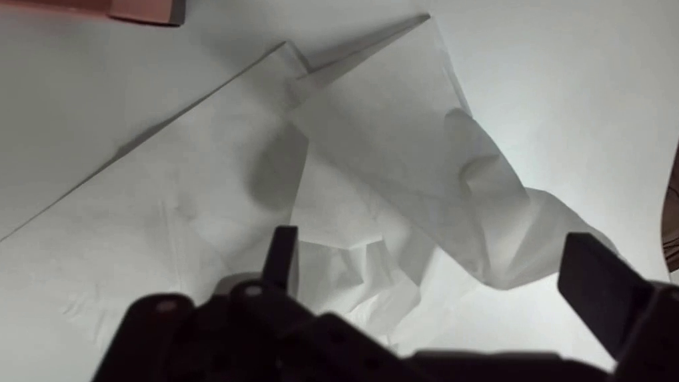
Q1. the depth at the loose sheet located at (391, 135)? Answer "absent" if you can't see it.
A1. 285 mm

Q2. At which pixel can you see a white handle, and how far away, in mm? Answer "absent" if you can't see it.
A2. absent

